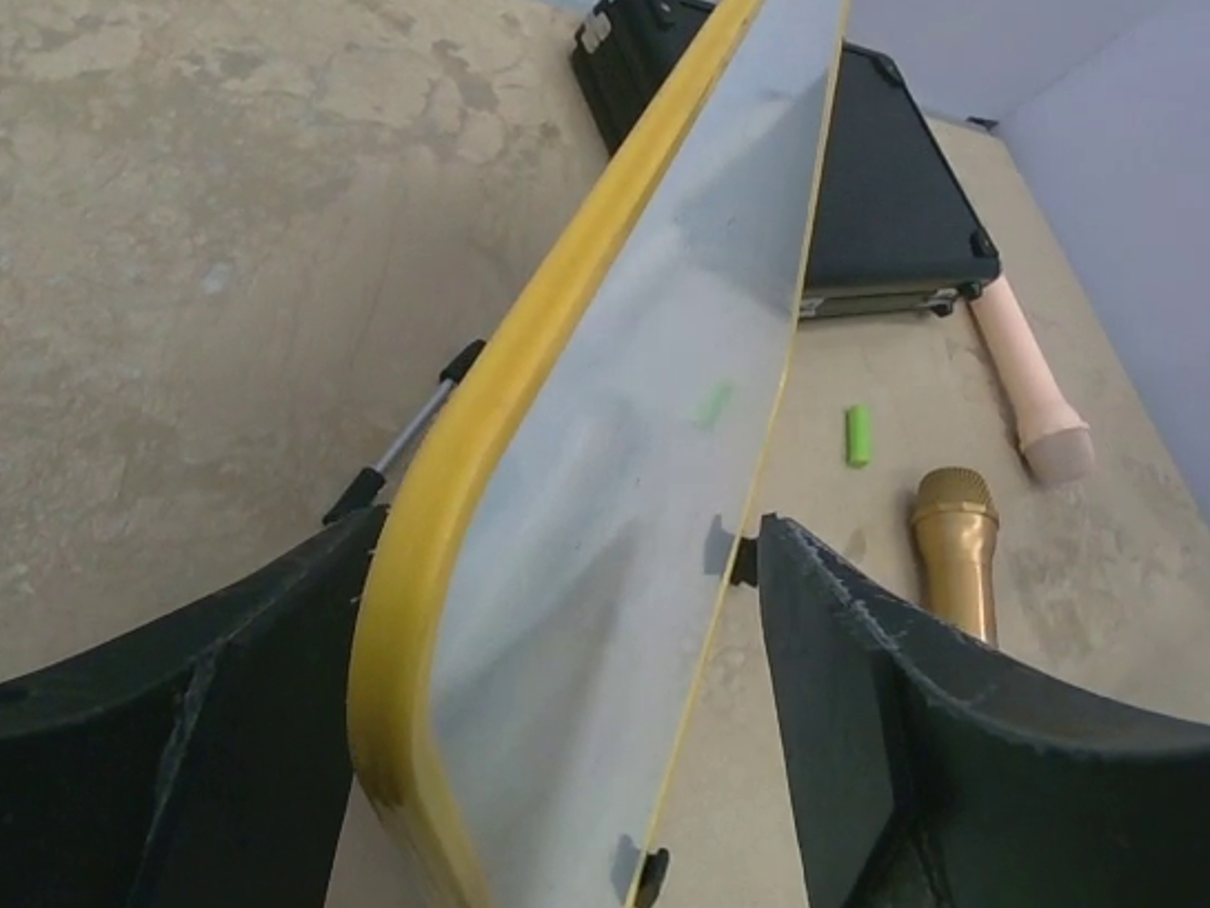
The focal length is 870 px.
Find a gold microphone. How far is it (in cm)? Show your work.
Location: (955, 518)
Edges: (919, 553), (990, 555)
Span in the image = √((990 - 919)² + (555 - 553)²) = 71 px
True span ≈ 3.9 cm
Distance = focal length × true span / span in the image = 870 × 3.9 / 71 = 47.8 cm
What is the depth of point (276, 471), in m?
0.312
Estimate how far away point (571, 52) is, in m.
0.533
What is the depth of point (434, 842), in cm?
9.1
